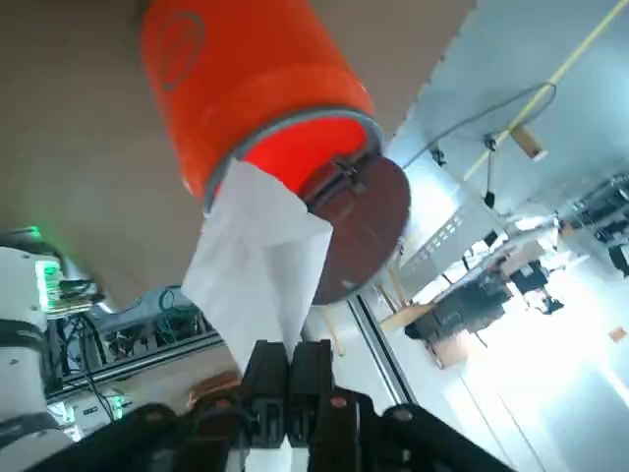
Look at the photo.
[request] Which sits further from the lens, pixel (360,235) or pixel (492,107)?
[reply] Pixel (492,107)
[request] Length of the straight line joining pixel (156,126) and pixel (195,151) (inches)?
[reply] 8.7 in
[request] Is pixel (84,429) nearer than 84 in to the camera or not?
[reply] Yes
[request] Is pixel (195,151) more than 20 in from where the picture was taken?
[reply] No
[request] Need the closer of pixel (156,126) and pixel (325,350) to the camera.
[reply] Pixel (325,350)
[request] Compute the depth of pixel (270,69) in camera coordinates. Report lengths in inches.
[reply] 10.3 in
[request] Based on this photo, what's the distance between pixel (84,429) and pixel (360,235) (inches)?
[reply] 54.3 in
